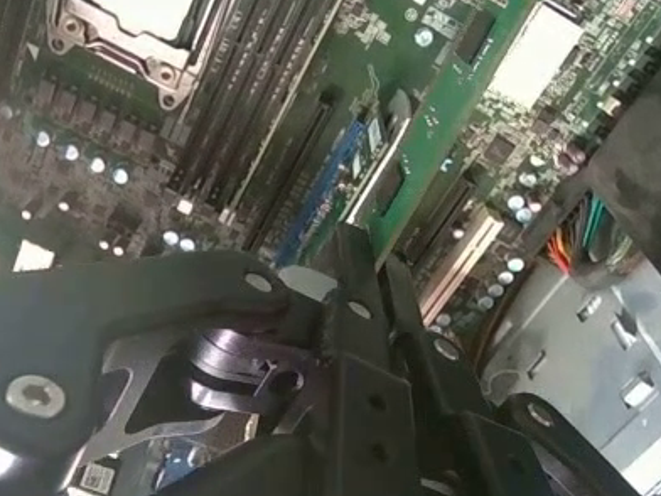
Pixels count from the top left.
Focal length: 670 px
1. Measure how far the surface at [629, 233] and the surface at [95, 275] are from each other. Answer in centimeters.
Roughly 23 centimeters in a straight line.
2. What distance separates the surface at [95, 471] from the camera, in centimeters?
I'd estimate 26 centimeters.
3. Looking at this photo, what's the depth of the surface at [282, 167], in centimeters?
That's 34 centimeters.
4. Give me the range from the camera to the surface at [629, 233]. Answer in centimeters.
It's about 26 centimeters away.
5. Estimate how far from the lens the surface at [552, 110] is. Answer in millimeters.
Maybe 326 millimeters.
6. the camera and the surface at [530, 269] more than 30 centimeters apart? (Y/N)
Y
